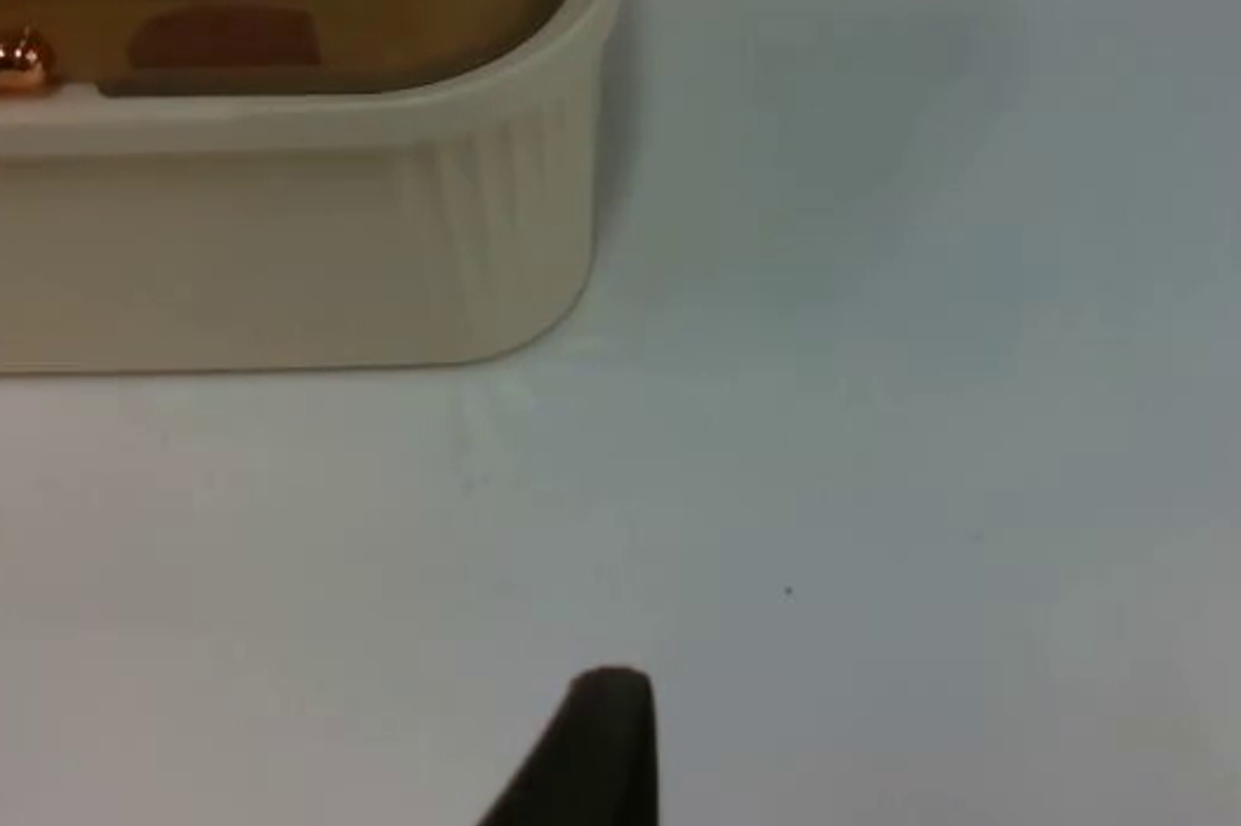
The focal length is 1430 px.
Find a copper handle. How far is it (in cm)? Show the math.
Pixel: (5, 62)
Opposite edges: (11, 31), (11, 95)
Size in pixels = 95 - 31 = 64 px
Actual size: about 1.7 cm
Distance = focal length * actual size / size in pixels = 1430 * 1.7 / 64 = 38.0 cm
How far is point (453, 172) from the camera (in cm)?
42.5
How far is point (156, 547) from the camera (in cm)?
45.6
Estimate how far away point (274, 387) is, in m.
0.499
